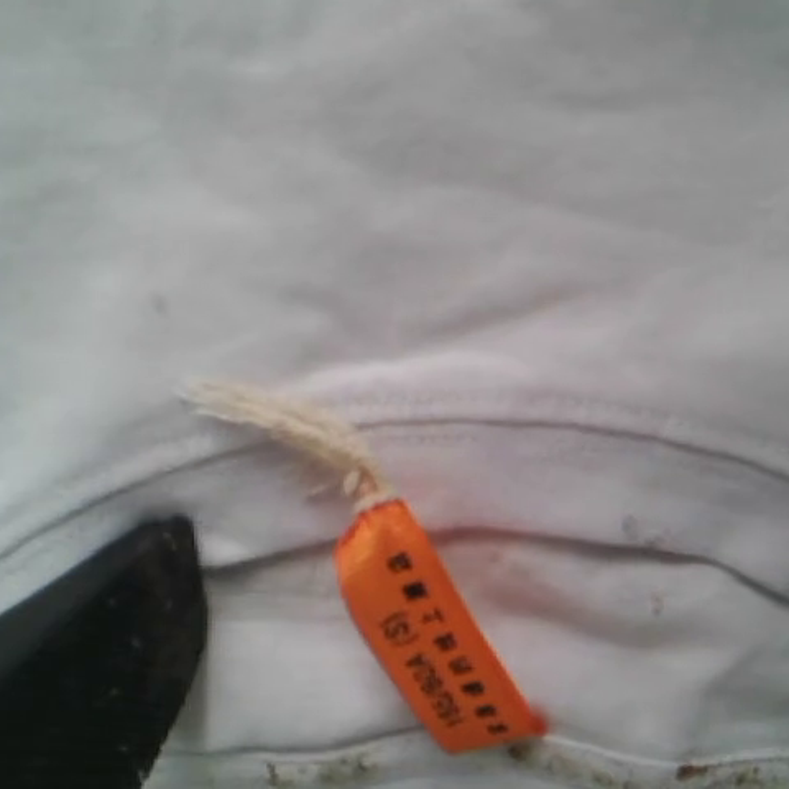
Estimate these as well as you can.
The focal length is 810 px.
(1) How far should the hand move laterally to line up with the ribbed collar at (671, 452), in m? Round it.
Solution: right: 0.02 meters
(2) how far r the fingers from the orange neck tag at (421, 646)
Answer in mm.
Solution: 18 millimeters
